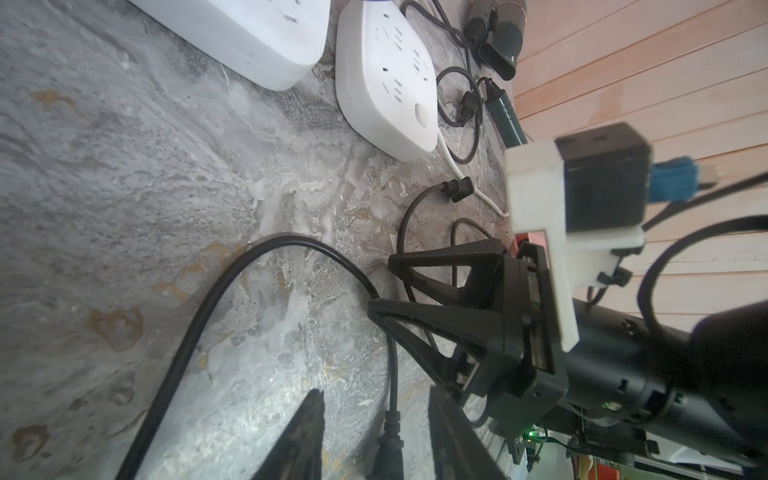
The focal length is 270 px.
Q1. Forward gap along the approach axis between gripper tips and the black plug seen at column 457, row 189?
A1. 0.218 metres

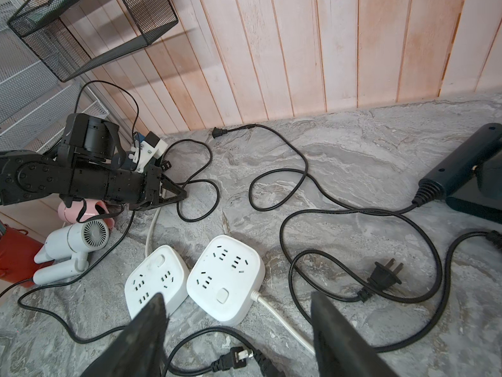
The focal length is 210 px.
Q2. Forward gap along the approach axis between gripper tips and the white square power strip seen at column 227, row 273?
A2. 0.156 metres

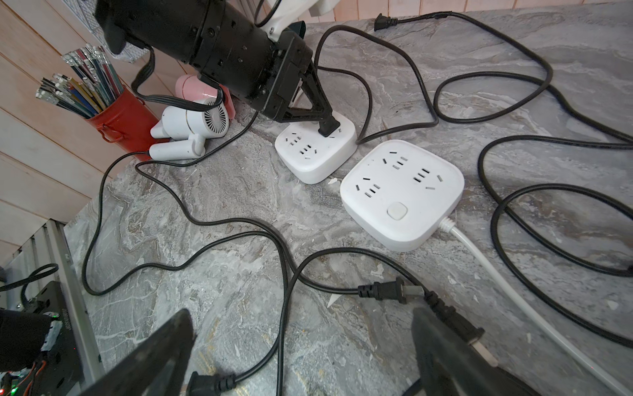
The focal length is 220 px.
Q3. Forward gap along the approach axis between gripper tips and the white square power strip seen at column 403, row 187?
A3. 0.139 metres

